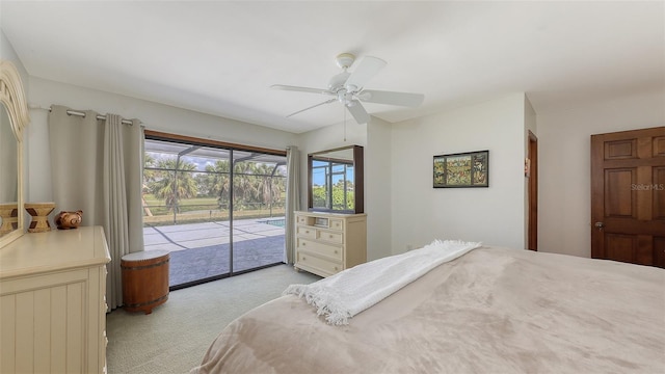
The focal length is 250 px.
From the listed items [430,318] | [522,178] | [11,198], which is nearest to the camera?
[430,318]

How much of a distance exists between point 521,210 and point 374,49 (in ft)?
8.23

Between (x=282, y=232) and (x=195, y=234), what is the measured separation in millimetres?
1804

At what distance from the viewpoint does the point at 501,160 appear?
3.09m

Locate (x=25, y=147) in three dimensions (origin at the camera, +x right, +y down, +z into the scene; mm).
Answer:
(-2895, -377, 2350)

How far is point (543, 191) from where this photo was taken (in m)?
3.66

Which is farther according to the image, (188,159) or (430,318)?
(188,159)

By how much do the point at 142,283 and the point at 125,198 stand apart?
1.00 m

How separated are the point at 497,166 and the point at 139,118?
4524mm

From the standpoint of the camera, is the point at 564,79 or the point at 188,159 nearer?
the point at 564,79

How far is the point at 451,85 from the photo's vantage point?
107 inches

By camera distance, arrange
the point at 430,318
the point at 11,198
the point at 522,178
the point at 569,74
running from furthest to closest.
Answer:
the point at 522,178, the point at 569,74, the point at 11,198, the point at 430,318

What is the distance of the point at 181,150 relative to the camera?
3.83 meters

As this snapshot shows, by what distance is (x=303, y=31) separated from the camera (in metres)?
1.79

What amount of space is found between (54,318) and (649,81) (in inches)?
205

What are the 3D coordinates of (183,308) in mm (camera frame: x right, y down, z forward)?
(-1722, 1398, 2877)

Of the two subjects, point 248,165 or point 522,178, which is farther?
point 248,165

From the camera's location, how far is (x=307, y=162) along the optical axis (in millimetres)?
4723

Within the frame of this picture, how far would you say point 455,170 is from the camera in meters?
3.48

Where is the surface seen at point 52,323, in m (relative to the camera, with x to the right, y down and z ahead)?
(-1.40, 0.68, 1.24)

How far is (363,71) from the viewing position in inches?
67.5

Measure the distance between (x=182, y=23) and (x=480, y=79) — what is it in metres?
2.69

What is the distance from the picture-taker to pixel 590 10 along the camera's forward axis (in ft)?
5.21
